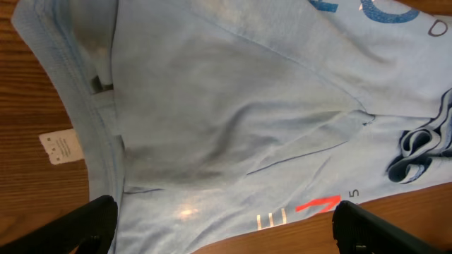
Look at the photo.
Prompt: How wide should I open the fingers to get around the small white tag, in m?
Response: 0.024 m.

